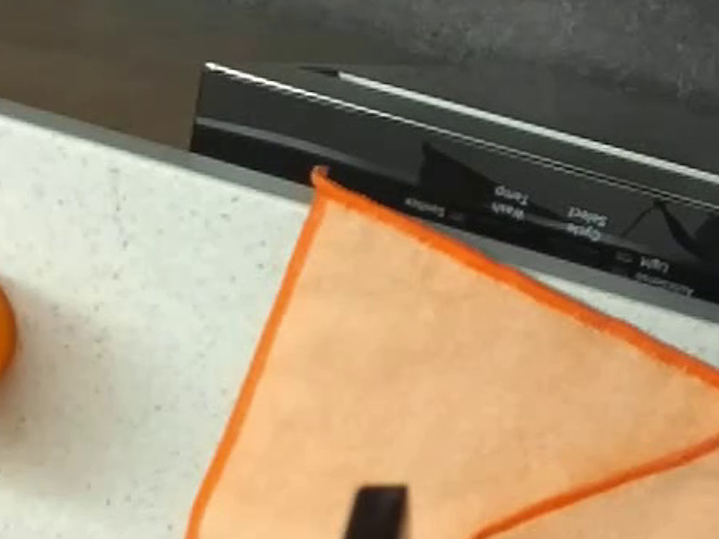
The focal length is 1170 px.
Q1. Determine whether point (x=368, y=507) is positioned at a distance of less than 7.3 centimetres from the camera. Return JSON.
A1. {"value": false}

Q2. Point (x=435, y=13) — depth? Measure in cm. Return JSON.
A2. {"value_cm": 118.5}

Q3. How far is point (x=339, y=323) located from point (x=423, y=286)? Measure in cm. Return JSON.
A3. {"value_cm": 3.4}

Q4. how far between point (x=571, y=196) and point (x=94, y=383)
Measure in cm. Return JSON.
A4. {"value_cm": 19.4}

